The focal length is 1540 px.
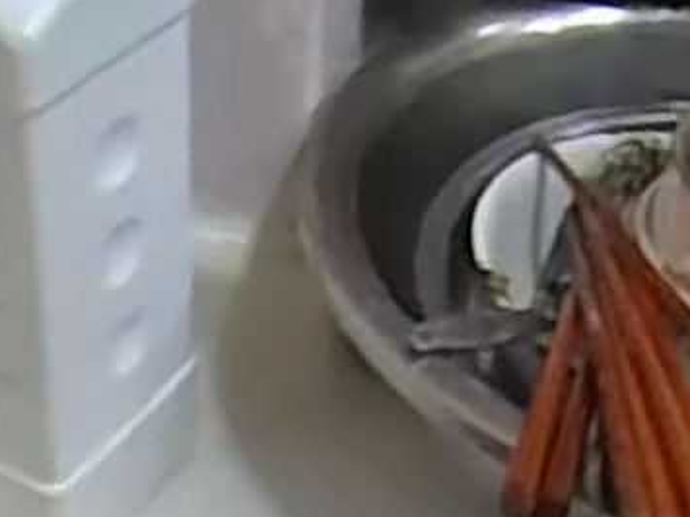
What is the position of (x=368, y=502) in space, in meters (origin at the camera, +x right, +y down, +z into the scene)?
(0.008, 0.083, 0.538)

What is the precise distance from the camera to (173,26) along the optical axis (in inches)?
16.67

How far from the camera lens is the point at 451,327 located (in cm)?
44.8

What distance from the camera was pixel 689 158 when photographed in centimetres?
47.2

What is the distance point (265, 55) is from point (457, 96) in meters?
0.087

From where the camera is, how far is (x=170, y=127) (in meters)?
0.445

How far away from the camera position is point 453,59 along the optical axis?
56.9 cm

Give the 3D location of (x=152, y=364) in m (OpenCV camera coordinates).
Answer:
(-0.059, 0.032, 0.477)

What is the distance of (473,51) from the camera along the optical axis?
1.879ft

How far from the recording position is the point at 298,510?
530mm

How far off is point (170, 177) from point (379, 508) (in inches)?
5.92

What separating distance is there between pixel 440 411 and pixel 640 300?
0.094m

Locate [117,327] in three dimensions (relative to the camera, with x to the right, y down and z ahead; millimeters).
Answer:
(-67, 20, 457)

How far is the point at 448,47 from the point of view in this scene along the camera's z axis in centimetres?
56.7

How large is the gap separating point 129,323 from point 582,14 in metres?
0.235

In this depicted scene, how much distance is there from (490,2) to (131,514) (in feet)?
0.781

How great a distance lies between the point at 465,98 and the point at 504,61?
2.2 centimetres

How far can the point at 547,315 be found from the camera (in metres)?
0.489

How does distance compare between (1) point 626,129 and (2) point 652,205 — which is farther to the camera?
(1) point 626,129
